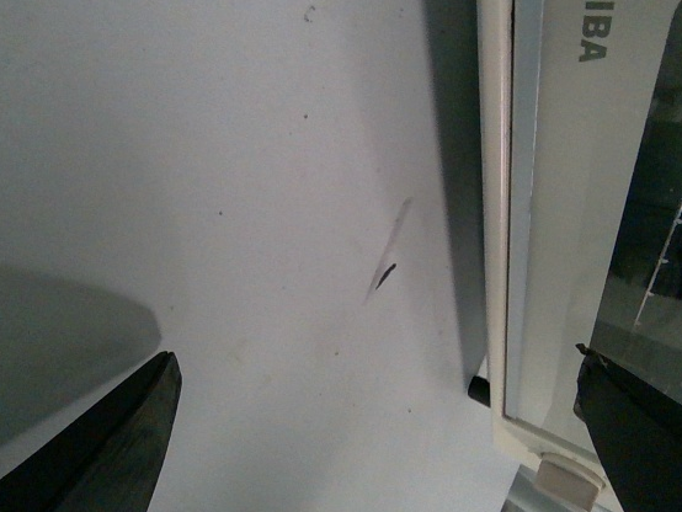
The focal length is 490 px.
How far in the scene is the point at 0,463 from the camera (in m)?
0.080

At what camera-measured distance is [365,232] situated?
15.9cm

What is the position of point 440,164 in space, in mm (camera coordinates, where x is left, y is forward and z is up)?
(-39, 195, 36)

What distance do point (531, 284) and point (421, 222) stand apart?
0.049 metres

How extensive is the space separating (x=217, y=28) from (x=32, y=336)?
6.3 centimetres

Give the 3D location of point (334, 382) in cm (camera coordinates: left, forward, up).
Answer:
(0.2, 17.0, -4.4)

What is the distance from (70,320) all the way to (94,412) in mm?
17

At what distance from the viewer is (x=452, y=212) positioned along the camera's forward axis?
0.220 meters

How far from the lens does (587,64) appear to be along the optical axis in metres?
0.123

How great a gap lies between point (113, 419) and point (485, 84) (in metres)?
0.124

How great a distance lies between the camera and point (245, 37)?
0.096 meters

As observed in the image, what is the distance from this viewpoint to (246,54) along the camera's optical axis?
0.097 meters

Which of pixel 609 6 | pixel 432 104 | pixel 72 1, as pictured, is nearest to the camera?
pixel 72 1

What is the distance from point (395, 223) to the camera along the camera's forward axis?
17.7 cm

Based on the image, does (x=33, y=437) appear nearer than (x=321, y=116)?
Yes

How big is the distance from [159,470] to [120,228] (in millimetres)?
45

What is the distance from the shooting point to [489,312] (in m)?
0.221

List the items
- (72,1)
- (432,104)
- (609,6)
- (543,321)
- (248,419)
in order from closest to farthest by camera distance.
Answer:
(72,1) < (609,6) < (248,419) < (432,104) < (543,321)

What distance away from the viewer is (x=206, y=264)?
104mm

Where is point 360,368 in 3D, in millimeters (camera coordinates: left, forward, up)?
(-7, 185, -42)

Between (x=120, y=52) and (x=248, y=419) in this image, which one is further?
(x=248, y=419)

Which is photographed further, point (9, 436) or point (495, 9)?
point (495, 9)

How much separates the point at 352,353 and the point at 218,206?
92 mm
